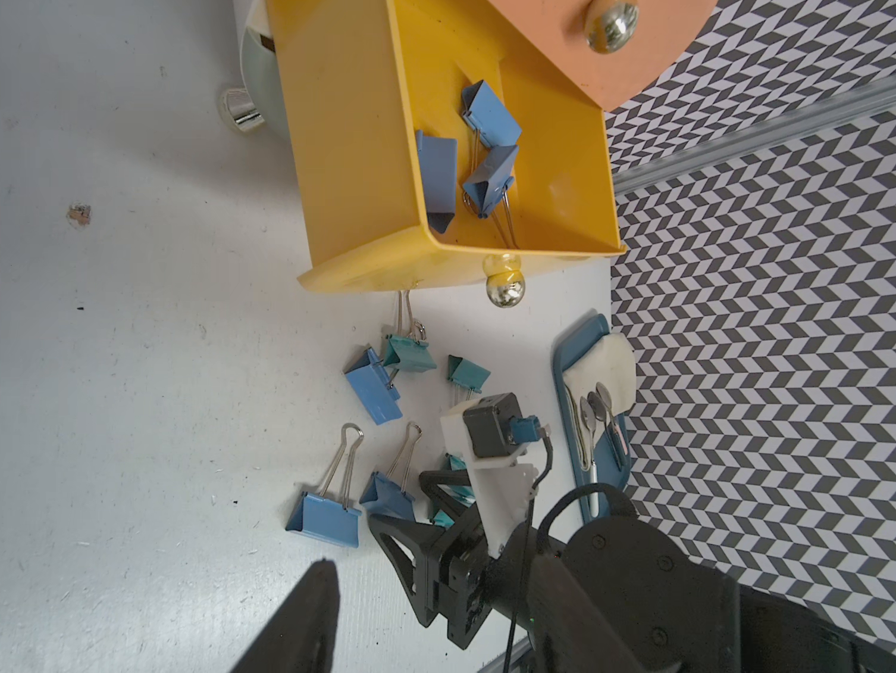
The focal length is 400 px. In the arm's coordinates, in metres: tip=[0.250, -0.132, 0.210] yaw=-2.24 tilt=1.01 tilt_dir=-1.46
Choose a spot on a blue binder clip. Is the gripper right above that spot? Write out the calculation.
Blue binder clip: at (324, 517)
Spot straight below the gripper: (157, 480)
Offset right in the picture ≈ 0.106 m
Offset up in the picture ≈ -0.035 m
Picture right, in the arm's axes = (cos(yaw), sin(yaw)) = (cos(-2.24), sin(-2.24)) = (-0.620, -0.784)
Picture up, in the arm's axes = (-sin(yaw), cos(yaw)) = (0.784, -0.620)
Move = offset right × picture right + offset up × picture up = 0.106 × (-0.620, -0.784) + (-0.035) × (0.784, -0.620) = (-0.093, -0.061) m
Target = tip + move = (0.250, -0.132) + (-0.093, -0.061) = (0.157, -0.193) m
Length of the move = √((-0.093)² + (-0.061)²) = 0.111 m
Lined up (within 0.02 m)? 0.111 ≥ 0.02, so no
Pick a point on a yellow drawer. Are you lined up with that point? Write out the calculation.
Yellow drawer: at (388, 34)
Spot straight below the gripper: (157, 480)
Offset right in the picture ≈ 0.003 m
Offset up in the picture ≈ 0.151 m
Picture right, in the arm's axes = (cos(yaw), sin(yaw)) = (cos(-2.24), sin(-2.24)) = (-0.620, -0.784)
Picture up, in the arm's axes = (-sin(yaw), cos(yaw)) = (0.784, -0.620)
Move = offset right × picture right + offset up × picture up = 0.003 × (-0.620, -0.784) + 0.151 × (0.784, -0.620) = (0.117, -0.096) m
Target = tip + move = (0.250, -0.132) + (0.117, -0.096) = (0.367, -0.228) m
Length of the move = √(0.117² + (-0.096)²) = 0.151 m
Lined up (within 0.02 m)? 0.151 ≥ 0.02, so no
